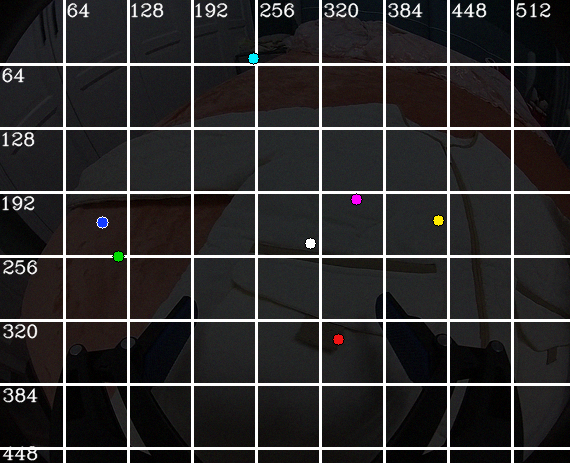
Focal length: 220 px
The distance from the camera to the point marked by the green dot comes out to 199mm.
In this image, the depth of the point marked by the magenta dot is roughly 198mm.
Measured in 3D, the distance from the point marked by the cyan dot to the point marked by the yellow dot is 1721mm.
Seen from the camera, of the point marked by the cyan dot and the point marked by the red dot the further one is the point marked by the cyan dot.
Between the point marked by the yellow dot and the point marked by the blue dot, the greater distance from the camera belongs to the point marked by the blue dot.
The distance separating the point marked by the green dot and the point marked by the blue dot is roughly 89mm.
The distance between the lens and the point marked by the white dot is 174mm.
